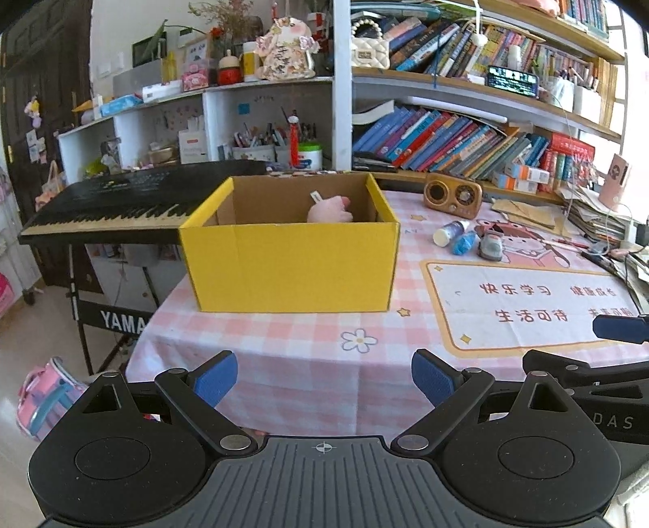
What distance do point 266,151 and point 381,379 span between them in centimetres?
81.6

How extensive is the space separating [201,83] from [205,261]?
0.734 m

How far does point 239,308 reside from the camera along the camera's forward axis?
1.172 feet

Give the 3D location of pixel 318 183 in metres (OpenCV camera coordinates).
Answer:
(-0.012, -0.158, 0.478)

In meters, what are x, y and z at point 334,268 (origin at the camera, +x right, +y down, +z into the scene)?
(0.010, -0.013, 0.326)

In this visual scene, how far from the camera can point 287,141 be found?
908 millimetres

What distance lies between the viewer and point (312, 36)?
2.060 feet

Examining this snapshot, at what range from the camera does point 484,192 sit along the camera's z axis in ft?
2.511

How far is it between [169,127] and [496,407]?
1329 millimetres

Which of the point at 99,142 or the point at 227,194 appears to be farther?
the point at 99,142

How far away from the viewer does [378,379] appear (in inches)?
12.08

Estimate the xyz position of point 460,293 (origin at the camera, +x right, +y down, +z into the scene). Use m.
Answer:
(0.190, 0.018, 0.395)

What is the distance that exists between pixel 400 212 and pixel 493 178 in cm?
39.6

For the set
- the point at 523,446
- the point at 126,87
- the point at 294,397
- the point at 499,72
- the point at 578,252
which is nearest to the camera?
the point at 523,446

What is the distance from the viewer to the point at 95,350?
1163 mm

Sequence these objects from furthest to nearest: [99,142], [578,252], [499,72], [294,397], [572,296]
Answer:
[99,142] → [499,72] → [578,252] → [572,296] → [294,397]

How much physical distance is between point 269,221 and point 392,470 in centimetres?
49.6

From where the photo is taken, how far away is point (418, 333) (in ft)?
1.094

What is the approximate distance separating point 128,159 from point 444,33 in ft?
3.657

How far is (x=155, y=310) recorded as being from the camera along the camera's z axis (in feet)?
3.936

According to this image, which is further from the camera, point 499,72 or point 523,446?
point 499,72

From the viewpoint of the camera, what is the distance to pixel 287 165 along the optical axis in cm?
90.4

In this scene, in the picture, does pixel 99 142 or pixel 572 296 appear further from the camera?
pixel 99 142
